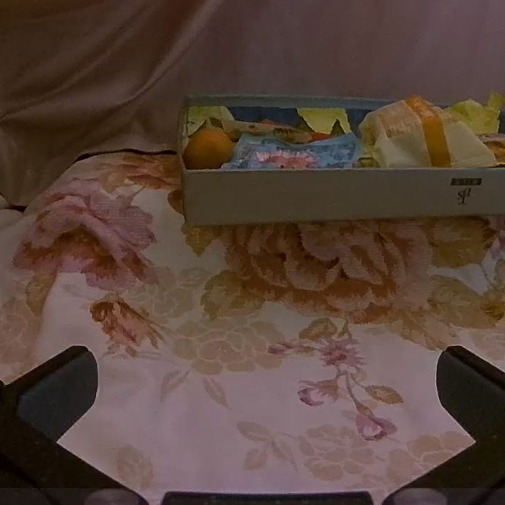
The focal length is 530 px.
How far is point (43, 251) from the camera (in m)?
0.348
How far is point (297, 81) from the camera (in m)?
0.614
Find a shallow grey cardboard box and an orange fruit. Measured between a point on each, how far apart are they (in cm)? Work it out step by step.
Shallow grey cardboard box: pixel (402, 197), depth: about 32.7 cm
Orange fruit: pixel (210, 148), depth: about 35.0 cm
Offset in the image plane: about 12.8 cm
Depth offset = 35.0 - 32.7 = 2.3 cm
Distance = sqrt(offset in the image plane^2 + depth offset^2) = sqrt(12.8^2 + 2.3^2) = 13.0 cm
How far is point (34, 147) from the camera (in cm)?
44.7
